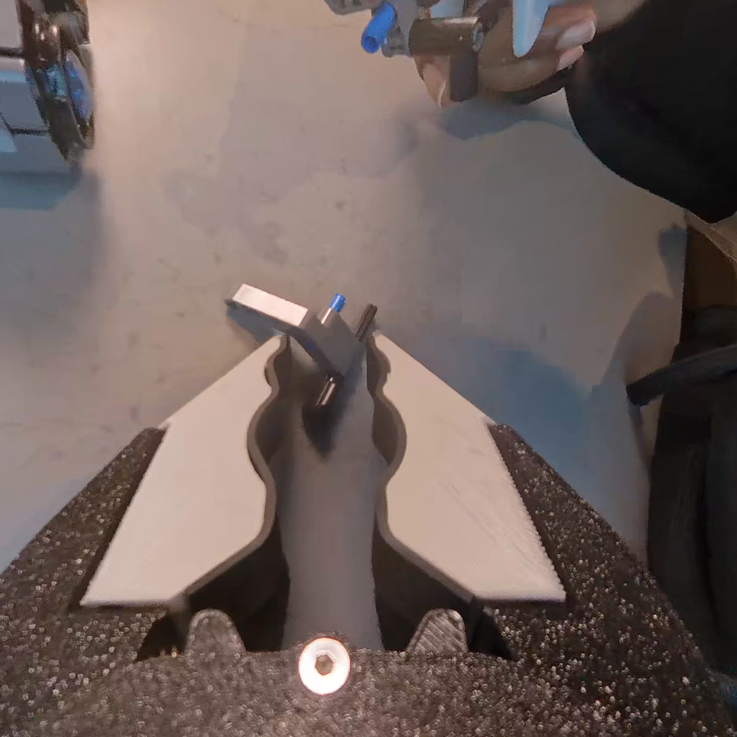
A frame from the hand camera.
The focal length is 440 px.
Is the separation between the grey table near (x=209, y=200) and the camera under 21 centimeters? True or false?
true
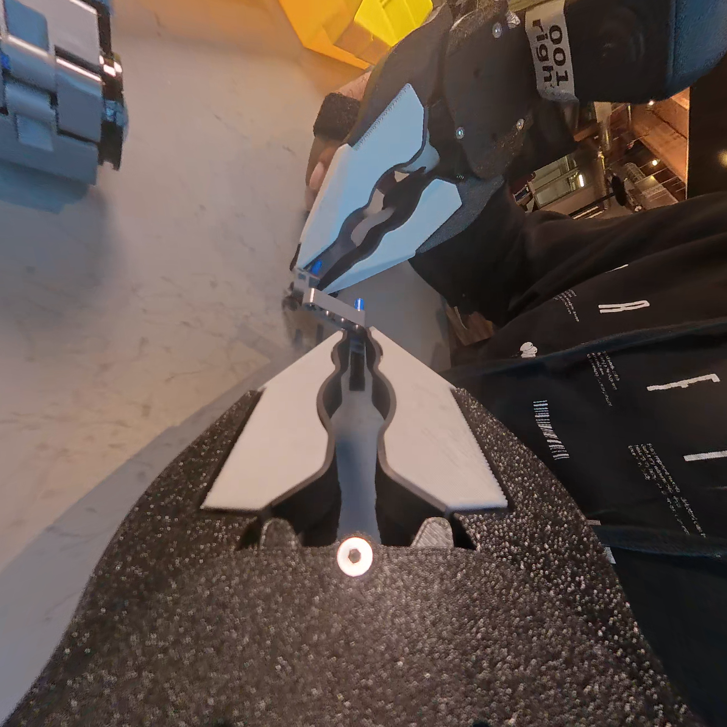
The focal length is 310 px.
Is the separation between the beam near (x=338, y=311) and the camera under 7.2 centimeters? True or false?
false
